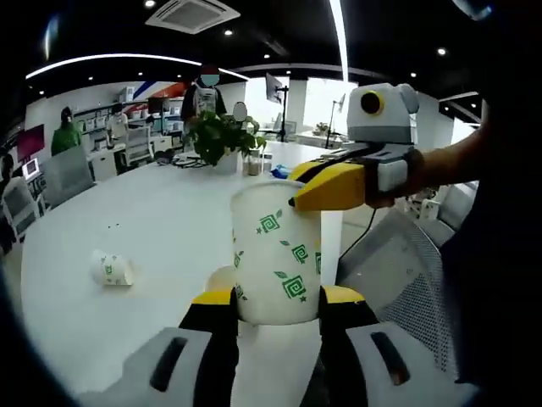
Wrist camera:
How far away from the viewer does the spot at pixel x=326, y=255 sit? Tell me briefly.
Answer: 15.2 inches or so.
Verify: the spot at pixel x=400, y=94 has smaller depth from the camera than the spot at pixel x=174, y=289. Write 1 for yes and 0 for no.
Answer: 1
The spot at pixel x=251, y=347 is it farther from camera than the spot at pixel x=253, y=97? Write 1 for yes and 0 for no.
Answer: 0
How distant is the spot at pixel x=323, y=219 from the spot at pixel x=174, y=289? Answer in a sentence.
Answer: It comes to 17.4 inches.
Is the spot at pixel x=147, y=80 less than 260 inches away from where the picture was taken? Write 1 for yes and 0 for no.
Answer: 1
